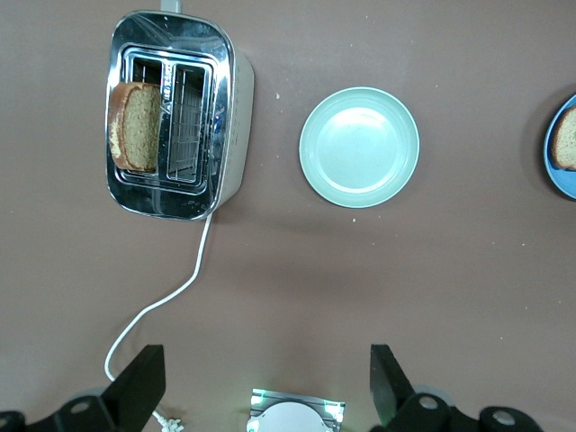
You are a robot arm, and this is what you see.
The estimated depth of the spot at (110,78) from the camera is 41.9 cm.
The 3D distance between the spot at (241,390) and the spot at (536,219) comes to 66.4 cm.
The range from the camera to the spot at (241,390) is 73.3 cm.
The spot at (536,219) is at a depth of 62.1 cm.
In the real scene, the spot at (503,130) and the spot at (110,78) are separated by 60.4 cm, point to point.
The z-distance from the camera to the spot at (293,338) is 69.8 cm.
From the lens, the spot at (256,122) is about 60.0 cm away.
